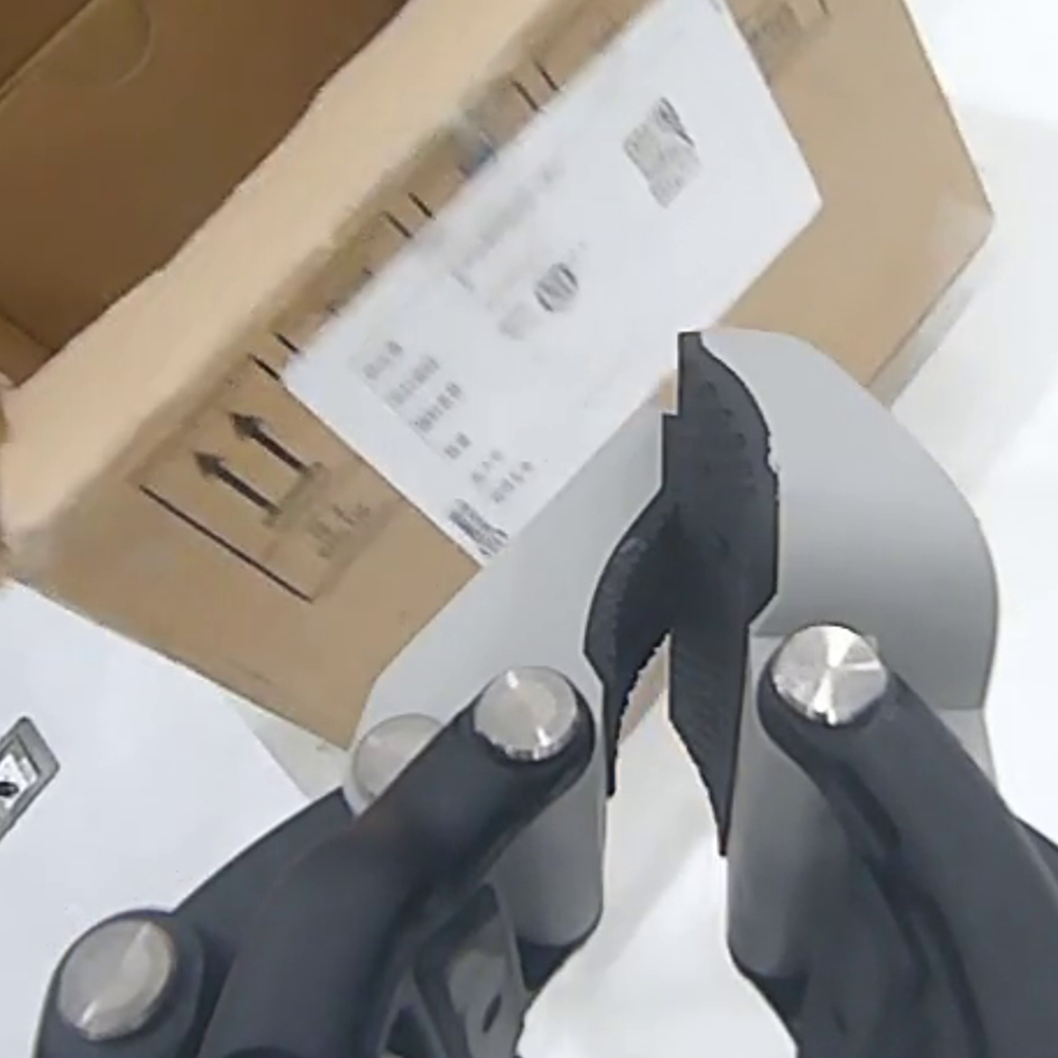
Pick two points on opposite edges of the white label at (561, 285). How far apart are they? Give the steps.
Physical span ≈ 12.6 cm
Edges: (379, 471), (763, 81)
Span in pixels = √((763 − 379)² + (471 − 81)²) = 547 px
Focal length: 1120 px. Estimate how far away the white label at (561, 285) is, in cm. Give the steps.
Distance = focal length × physical span / span in pixels = 1120 × 12.6 / 547 = 25.8 cm
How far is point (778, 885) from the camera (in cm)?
9.2
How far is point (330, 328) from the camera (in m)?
0.22
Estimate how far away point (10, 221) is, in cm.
39.4
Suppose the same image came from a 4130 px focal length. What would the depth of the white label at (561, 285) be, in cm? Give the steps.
Distance = focal length × physical span / span in pixels = 4130 × 12.6 / 547 = 95.1 cm
